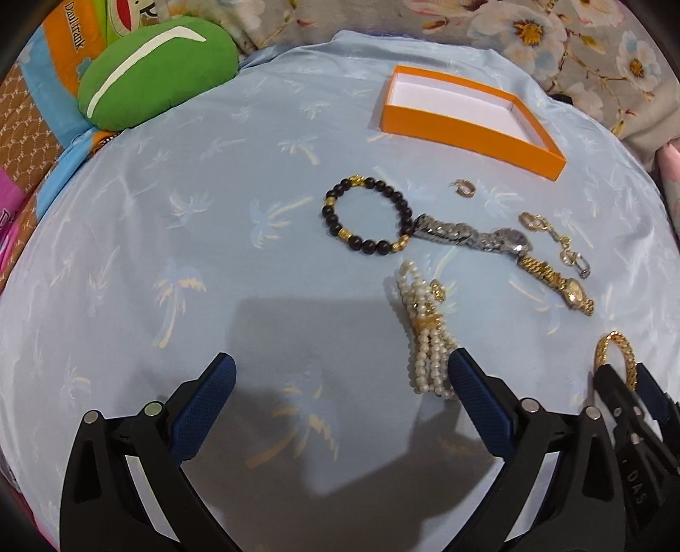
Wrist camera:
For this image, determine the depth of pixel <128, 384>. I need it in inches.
~4.1 in

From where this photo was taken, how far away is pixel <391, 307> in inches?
~5.2 in

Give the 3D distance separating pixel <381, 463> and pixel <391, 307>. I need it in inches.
~3.1 in

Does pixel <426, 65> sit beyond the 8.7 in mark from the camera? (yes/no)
Yes

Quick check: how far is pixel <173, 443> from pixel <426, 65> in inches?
~21.2 in

